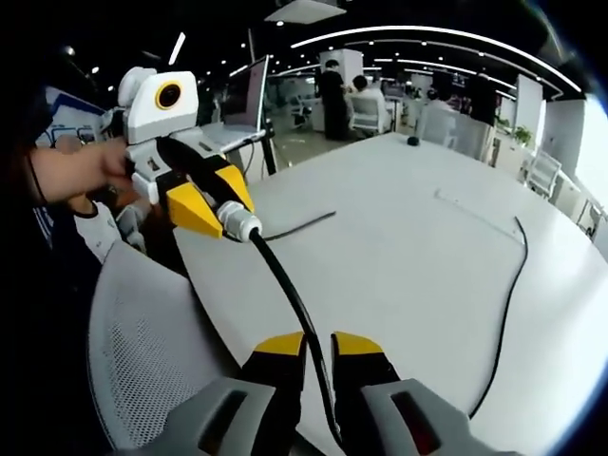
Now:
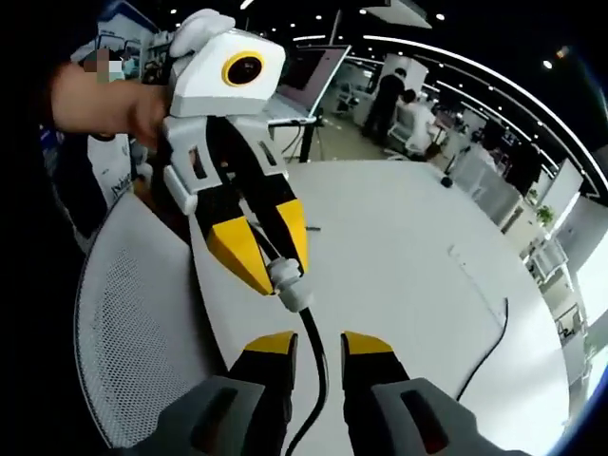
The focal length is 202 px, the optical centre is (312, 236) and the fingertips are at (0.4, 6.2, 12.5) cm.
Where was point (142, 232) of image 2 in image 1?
[138, 269]
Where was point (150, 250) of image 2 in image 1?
[148, 283]
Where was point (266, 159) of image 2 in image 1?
[204, 149]
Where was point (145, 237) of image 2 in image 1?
[142, 273]
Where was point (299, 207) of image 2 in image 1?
[236, 170]
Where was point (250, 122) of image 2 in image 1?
[187, 133]
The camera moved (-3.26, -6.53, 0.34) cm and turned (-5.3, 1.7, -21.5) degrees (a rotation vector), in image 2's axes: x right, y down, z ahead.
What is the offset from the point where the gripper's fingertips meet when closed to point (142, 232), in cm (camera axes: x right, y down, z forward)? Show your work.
Same point in image 1: (138, 269)
Lens distortion: too large to triangulate
Estimated depth ≈ 20.9 cm
Right of the camera ≈ -23.8 cm
Down from the camera ≈ -0.5 cm
Offset = (right, down, depth) - fingertips = (-23.8, -0.5, 20.9) - (0.4, 6.2, 12.5) = (-24.2, -6.7, 8.4) cm
Between the fingers? no
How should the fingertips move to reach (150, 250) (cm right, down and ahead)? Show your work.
Same point in image 1: (148, 283)
Lens distortion: too large to triangulate
Estimated depth ≈ 21.8 cm
Right of the camera ≈ -23.0 cm
Down from the camera ≈ 2.0 cm
Offset = (right, down, depth) - fingertips = (-23.0, 2.0, 21.8) - (0.4, 6.2, 12.5) = (-23.4, -4.2, 9.3) cm
Between the fingers? no
